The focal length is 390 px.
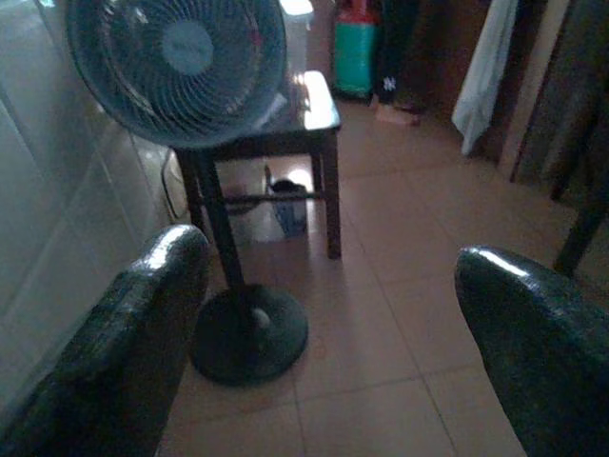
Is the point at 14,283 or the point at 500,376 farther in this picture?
the point at 14,283

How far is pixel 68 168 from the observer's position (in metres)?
0.535

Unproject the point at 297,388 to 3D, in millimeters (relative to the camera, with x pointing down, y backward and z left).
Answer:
(346, -824, 18)

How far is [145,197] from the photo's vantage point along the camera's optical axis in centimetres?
85.2

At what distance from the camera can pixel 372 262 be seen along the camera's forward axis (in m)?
1.079

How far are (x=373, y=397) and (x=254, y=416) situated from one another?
0.250 meters

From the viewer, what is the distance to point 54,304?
18.00 inches

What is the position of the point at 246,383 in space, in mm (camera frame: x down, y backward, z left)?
(333, -823, 126)

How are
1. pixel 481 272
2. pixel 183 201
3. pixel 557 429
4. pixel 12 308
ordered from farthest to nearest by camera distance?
pixel 183 201 > pixel 12 308 > pixel 481 272 > pixel 557 429

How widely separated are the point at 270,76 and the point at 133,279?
0.463 m

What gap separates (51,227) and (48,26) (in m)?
0.293

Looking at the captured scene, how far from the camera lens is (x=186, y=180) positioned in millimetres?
909

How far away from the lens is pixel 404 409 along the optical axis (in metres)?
0.785

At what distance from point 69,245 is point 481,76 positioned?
132.4 cm

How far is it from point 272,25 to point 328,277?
0.699 metres

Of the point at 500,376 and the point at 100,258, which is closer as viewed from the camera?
the point at 500,376

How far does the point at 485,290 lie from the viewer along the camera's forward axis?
8.6 cm

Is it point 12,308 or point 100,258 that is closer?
point 12,308

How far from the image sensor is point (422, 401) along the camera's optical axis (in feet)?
2.611

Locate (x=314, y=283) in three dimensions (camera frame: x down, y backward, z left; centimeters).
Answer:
(14.8, -103.0, -2.3)

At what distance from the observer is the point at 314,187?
52.10 inches

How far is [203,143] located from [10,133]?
20.9 cm

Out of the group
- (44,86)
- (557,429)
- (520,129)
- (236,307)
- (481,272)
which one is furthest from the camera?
(520,129)
